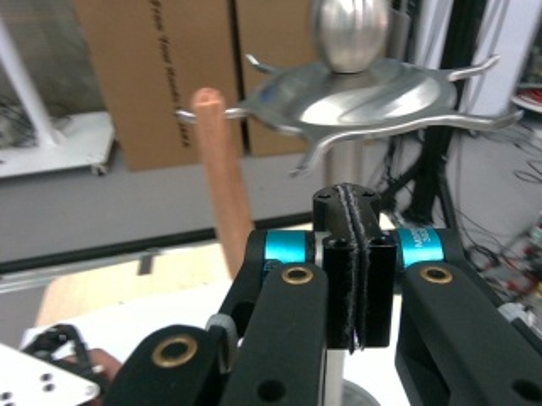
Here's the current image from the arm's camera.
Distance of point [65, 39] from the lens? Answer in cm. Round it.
230 cm

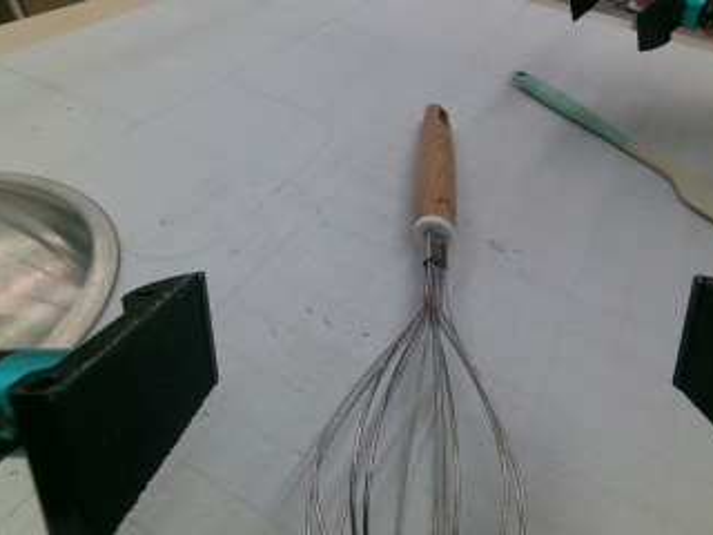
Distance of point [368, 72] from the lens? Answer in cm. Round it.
35 cm

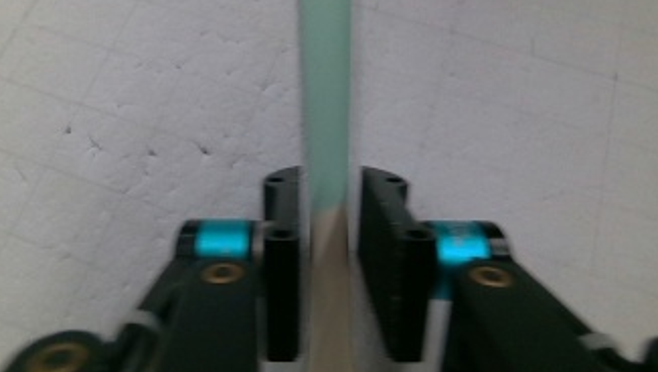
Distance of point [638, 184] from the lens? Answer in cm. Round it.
12 cm

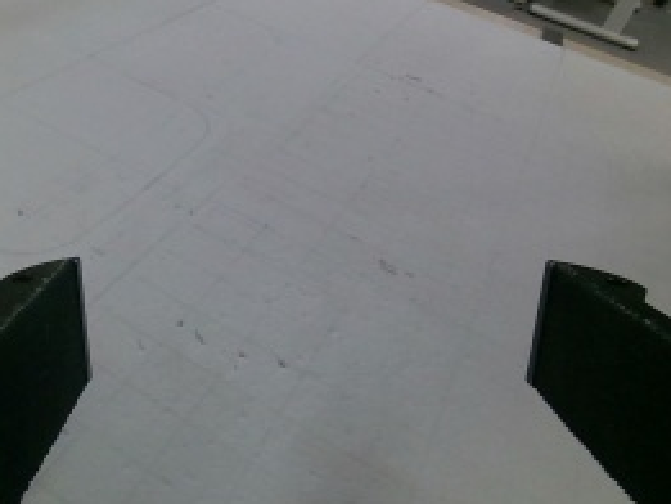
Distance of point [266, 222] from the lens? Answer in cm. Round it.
25 cm

